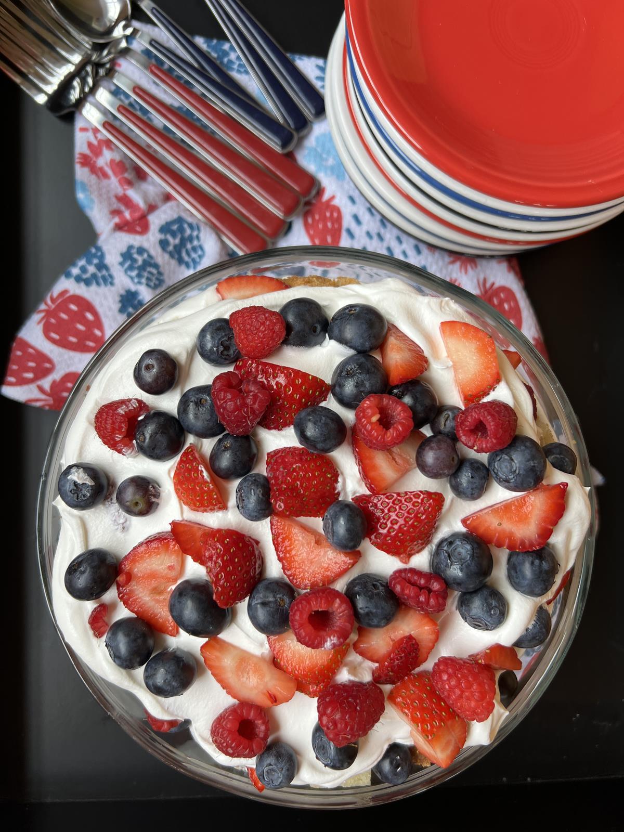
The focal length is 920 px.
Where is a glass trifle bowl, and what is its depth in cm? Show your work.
Pixel: (187, 733)
Opposite edges: (233, 791), (378, 255)
Apparent span = sqrt((378 - 233)**2 + (791 - 255)**2) = 555 px
Physical span ~ 22.4 cm
Depth = focal length * physical span / apparent span = 920 * 22.4 / 555 = 37.1 cm
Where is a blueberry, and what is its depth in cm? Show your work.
Pixel: (197, 609)
Opposite edges: (176, 586), (220, 632)
Apparent span = sqrt((220 - 176)**2 + (632 - 586)**2) = 64 px
Physical span ~ 2.1 cm
Depth = focal length * physical span / apparent span = 920 * 2.1 / 64 = 30.2 cm
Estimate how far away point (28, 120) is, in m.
0.433
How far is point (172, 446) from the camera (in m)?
0.324
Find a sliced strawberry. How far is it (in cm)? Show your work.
Pixel: (520, 519)
Opposite edges: (472, 533), (565, 503)
Apparent span = sqrt((565 - 472)**2 + (533 - 503)**2) = 98 px
Physical span ~ 3.3 cm
Depth = focal length * physical span / apparent span = 920 * 3.3 / 98 = 31.0 cm
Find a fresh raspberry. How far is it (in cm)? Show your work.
Pixel: (349, 711)
Opposite edges: (323, 730), (380, 688)
Apparent span = sqrt((380 - 323)**2 + (730 - 688)**2) = 71 px
Physical span ~ 2.4 cm
Depth = focal length * physical span / apparent span = 920 * 2.4 / 71 = 31.1 cm
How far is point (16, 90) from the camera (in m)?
0.433
